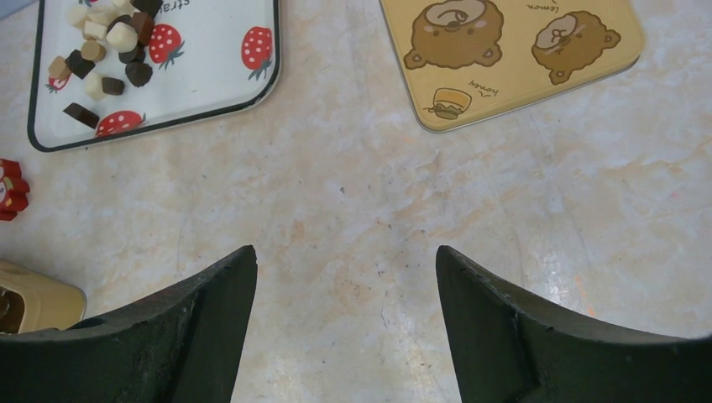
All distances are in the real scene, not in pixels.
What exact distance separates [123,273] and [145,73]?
23.2 centimetres

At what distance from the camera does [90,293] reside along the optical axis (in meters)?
0.405

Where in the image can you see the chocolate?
[91, 50]

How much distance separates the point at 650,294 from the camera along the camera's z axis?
0.849ft

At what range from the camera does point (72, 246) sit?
1.391 ft

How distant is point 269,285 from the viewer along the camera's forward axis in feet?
1.131

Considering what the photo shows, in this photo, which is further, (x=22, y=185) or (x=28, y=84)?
(x=28, y=84)

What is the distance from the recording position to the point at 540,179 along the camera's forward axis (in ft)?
0.959

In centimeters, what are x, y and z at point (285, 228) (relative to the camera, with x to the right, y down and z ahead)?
(-6.8, 2.4, 34.9)

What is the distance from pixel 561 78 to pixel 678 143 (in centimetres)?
9.7

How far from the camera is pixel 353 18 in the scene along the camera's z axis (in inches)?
14.40

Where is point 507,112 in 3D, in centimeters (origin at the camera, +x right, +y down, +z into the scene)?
(12.8, -7.8, 30.7)

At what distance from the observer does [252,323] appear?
1.127 feet

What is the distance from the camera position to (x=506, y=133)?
305 millimetres

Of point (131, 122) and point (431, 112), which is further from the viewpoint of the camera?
point (131, 122)

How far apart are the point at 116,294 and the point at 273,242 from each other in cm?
19.9

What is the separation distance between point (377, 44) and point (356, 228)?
0.595ft

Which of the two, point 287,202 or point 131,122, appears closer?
point 287,202
